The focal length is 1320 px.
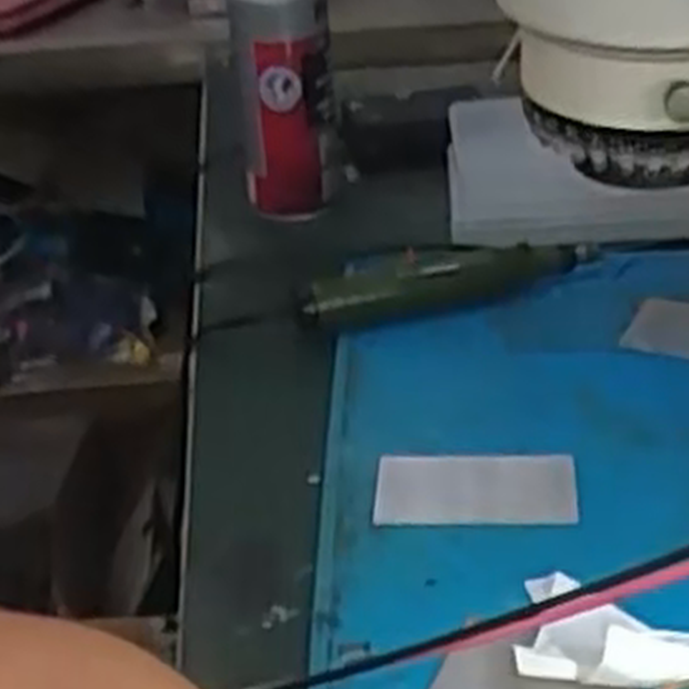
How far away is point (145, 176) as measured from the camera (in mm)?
1318

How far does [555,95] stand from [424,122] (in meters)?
0.401

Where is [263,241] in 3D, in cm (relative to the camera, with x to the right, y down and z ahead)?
(-4.5, -5.7, 75.5)

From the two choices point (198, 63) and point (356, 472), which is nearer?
point (356, 472)

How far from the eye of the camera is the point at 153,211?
133.3 centimetres

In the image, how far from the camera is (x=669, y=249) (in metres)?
0.714

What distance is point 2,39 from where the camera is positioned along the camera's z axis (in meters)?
1.024

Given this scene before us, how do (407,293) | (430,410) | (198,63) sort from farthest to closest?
(198,63) → (407,293) → (430,410)

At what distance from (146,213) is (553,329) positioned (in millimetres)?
741

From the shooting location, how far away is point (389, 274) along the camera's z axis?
69.4 cm

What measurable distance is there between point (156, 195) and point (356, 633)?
91.0cm

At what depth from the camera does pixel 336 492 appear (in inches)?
21.36

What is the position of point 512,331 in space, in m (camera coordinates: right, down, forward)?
(0.083, -0.007, 0.652)

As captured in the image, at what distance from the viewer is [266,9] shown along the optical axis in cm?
73.6

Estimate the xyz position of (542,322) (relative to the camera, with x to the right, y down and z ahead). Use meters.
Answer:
(0.099, -0.011, 0.660)

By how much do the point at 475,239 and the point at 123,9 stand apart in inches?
18.81

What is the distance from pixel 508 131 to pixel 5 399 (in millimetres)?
517

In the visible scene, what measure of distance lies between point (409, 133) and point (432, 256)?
0.167 meters

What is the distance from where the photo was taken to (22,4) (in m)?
1.059

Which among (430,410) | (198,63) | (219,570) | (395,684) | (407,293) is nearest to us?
(395,684)

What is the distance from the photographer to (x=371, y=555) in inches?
19.83

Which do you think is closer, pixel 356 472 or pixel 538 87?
pixel 538 87
